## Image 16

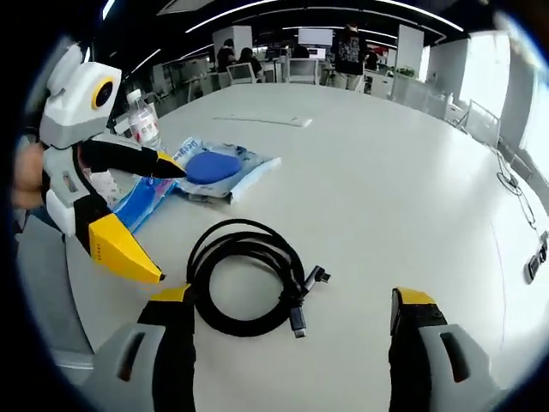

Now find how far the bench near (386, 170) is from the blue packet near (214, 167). approximately 27.3 centimeters
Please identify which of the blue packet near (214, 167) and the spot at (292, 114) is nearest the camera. the blue packet near (214, 167)
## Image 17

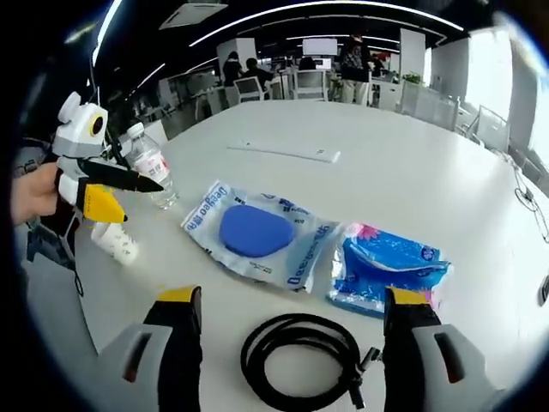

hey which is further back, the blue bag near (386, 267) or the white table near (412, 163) the white table
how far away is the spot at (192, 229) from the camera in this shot approximately 24.4 centimeters
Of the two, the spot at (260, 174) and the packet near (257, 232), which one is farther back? the spot at (260, 174)
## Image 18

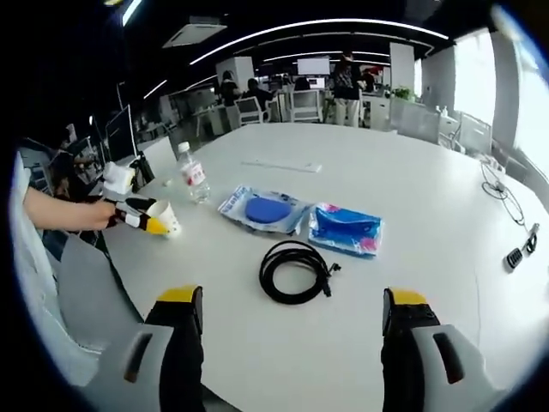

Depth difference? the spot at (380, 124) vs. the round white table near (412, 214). approximately 199.2 centimeters
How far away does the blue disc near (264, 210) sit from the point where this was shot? approximately 40.1 centimeters
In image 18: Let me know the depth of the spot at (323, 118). approximately 274.2 centimeters
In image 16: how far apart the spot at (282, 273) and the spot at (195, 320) approximately 9.5 centimeters
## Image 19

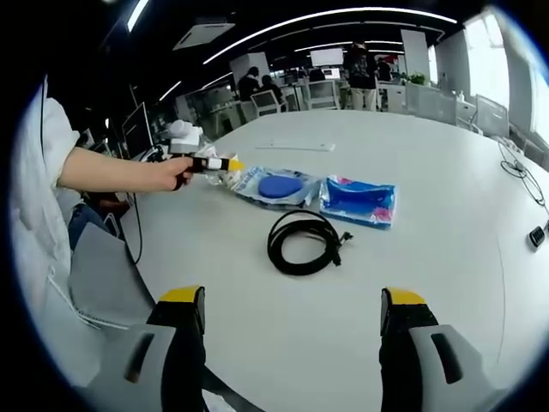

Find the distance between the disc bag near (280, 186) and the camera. approximately 39.6 centimeters
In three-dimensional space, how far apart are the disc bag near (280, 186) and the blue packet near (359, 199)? approximately 17.4 centimeters
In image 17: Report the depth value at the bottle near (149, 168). approximately 23.4 centimeters
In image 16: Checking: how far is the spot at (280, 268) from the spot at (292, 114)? approximately 41.1 centimeters
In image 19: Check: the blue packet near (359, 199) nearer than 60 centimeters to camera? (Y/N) Y
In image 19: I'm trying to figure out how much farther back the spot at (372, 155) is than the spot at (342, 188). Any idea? approximately 13.2 centimeters
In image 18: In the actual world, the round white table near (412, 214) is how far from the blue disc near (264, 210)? approximately 34.5 centimeters
